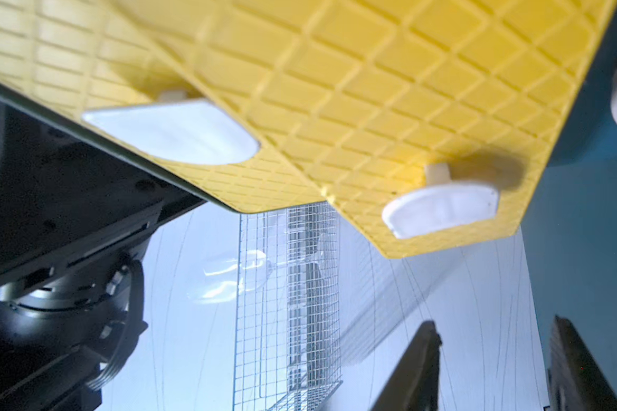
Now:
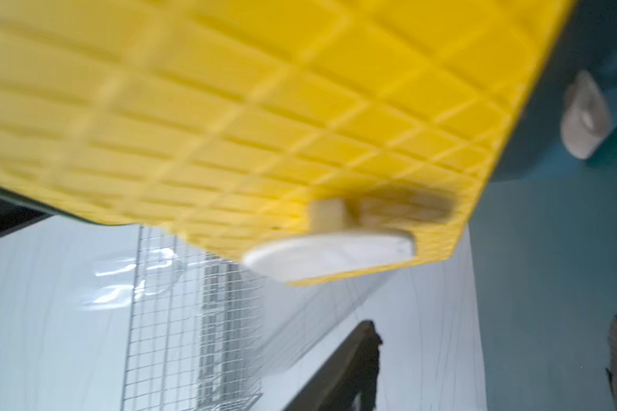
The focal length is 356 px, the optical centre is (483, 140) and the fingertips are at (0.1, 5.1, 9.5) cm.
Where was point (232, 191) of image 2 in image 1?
[378, 156]
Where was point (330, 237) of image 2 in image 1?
[446, 187]
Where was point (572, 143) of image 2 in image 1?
out of view
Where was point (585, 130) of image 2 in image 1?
out of view
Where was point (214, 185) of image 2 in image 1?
[370, 150]
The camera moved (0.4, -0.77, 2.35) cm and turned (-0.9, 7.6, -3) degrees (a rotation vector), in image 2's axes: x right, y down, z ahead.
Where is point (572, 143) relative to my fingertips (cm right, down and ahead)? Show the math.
In image 1: out of view, so can't triangulate
Depth by eye ≈ 11.0 cm
Right of the camera = (x - centre x) * depth / focal length = (572 - 483) * 11.0 / 356 = 2.8 cm
Down from the camera = (y - centre y) * depth / focal length = (143 - 140) * 11.0 / 356 = 0.1 cm
From the fingertips = (right, down, depth) - fingertips = (2.8, 0.1, 11.0) - (0.1, 5.1, 9.5) = (2.7, -5.0, 1.5) cm
Between the fingers? no
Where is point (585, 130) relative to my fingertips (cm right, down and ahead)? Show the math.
In image 1: out of view, so can't triangulate
Depth by eye ≈ 10.6 cm
Right of the camera = (x - centre x) * depth / focal length = (585 - 483) * 10.6 / 356 = 3.0 cm
Down from the camera = (y - centre y) * depth / focal length = (130 - 140) * 10.6 / 356 = -0.3 cm
From the fingertips = (right, down, depth) - fingertips = (3.0, -0.3, 10.6) - (0.1, 5.1, 9.5) = (2.9, -5.4, 1.1) cm
Between the fingers? no
